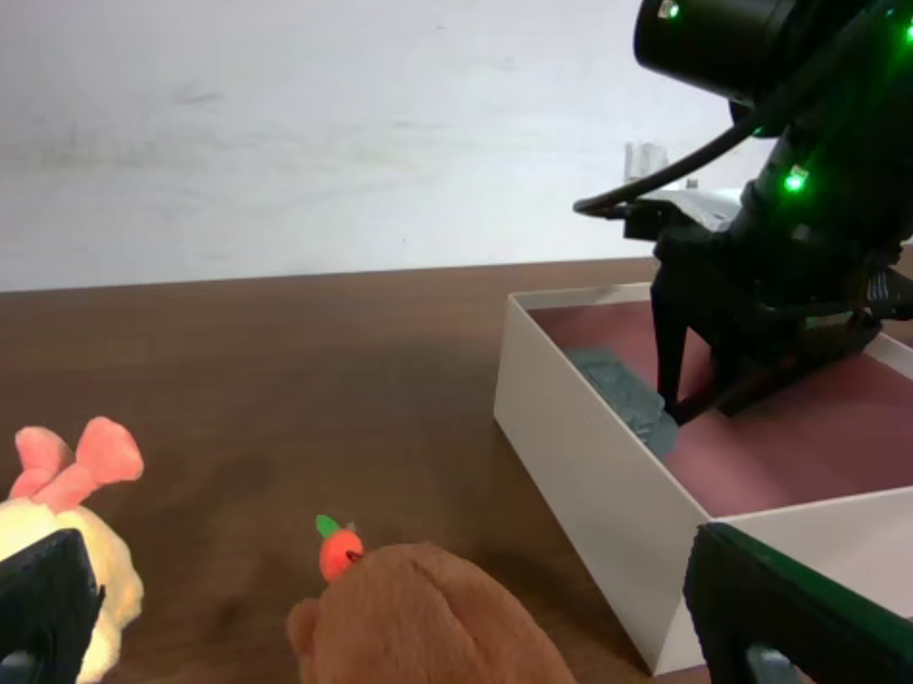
### Operator question: how far should I jog the arm left/right and up/down to center on the brown plush? Give it in mm.
right by 6 millimetres, then down by 87 millimetres

### Along the tool's pointing axis, how far past the tip is the brown plush? Give it in mm.
61 millimetres

